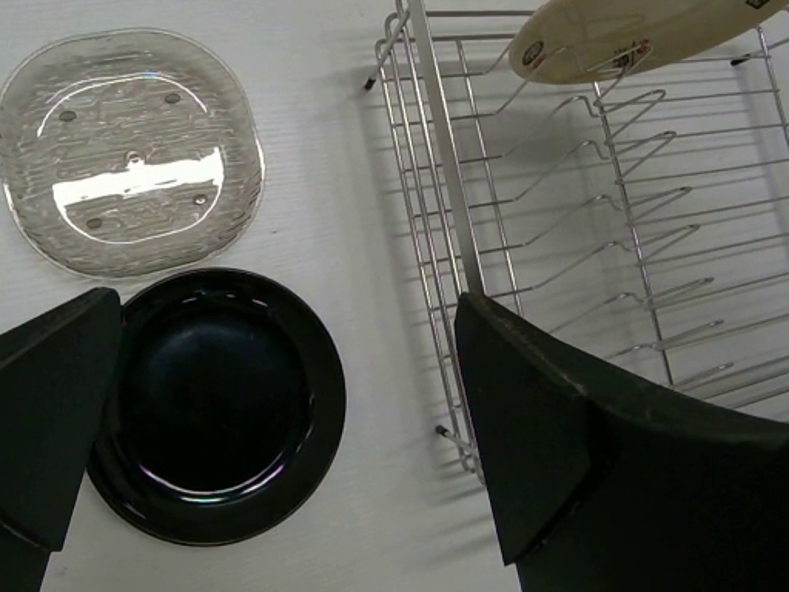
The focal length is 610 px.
If the image were rotated by two quarter turns, would the tan plate seen at (672, 0) sit on the right or left?

Left

Measuring x from the photo's centre, increasing to the left, is the translucent grey plate seen at (130, 154)'s horizontal error positive or negative?

Positive

